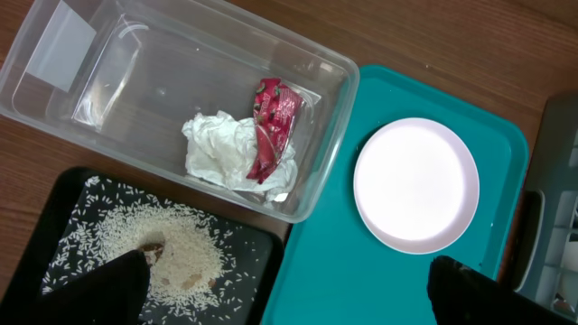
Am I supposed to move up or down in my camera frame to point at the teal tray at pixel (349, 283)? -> Should be down.
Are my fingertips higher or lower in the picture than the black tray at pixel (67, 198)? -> The fingertips are lower in the picture.
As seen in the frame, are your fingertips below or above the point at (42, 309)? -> In the frame, the fingertips are above the point at (42, 309).
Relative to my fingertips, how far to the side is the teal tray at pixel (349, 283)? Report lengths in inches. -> From here, 3.2 inches right.
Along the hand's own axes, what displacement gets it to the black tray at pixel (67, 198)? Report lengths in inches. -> It's 10.6 inches left, 4.7 inches down and 8.9 inches forward.
